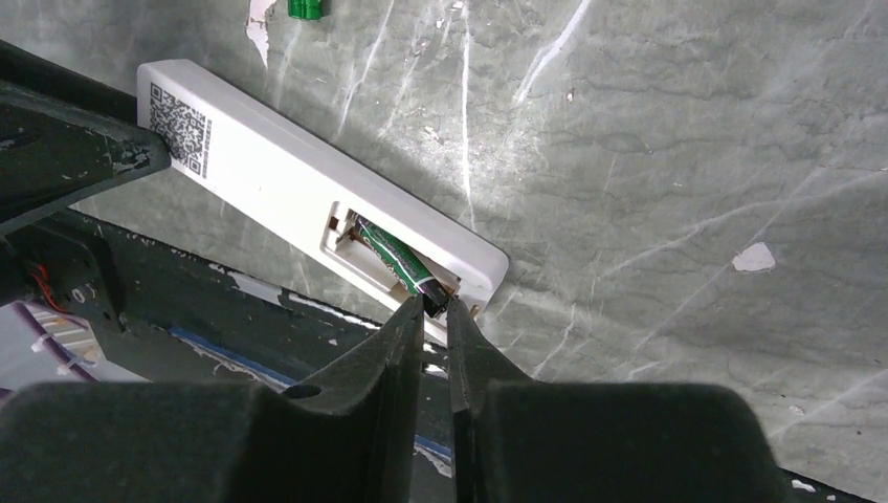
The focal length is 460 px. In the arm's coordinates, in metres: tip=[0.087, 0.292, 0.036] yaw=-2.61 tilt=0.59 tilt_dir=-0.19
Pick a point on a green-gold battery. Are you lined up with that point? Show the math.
Green-gold battery: at (396, 254)
Where the gripper would land: (448, 291)
Error right in the image ≈ -0.016 m
Error up in the image ≈ 0.014 m
Image right, in the arm's axes = (cos(yaw), sin(yaw)) = (cos(-2.61), sin(-2.61)) = (-0.862, -0.507)
Image up, in the arm's axes = (-sin(yaw), cos(yaw)) = (0.507, -0.862)
Move = error right × image right + error up × image up = -0.016 × (-0.862, -0.507) + 0.014 × (0.507, -0.862) = (0.021, -0.004) m
Target = tip + move = (0.087, 0.292) + (0.021, -0.004) = (0.108, 0.288) m
Length of the move = √(0.021² + (-0.004)²) = 0.021 m
Lined up (within 0.02 m)? 0.021 ≥ 0.02, so no
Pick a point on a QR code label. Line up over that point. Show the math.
QR code label: at (180, 123)
Where the gripper would land: (448, 291)
Error right in the image ≈ -0.104 m
Error up in the image ≈ 0.050 m
Image right, in the arm's axes = (cos(yaw), sin(yaw)) = (cos(-2.61), sin(-2.61)) = (-0.862, -0.507)
Image up, in the arm's axes = (-sin(yaw), cos(yaw)) = (0.507, -0.862)
Move = error right × image right + error up × image up = -0.104 × (-0.862, -0.507) + 0.050 × (0.507, -0.862) = (0.115, 0.010) m
Target = tip + move = (0.087, 0.292) + (0.115, 0.010) = (0.202, 0.302) m
Length of the move = √(0.115² + 0.010²) = 0.115 m
Lined up already (within 0.02 m)? 0.115 ≥ 0.02, so no
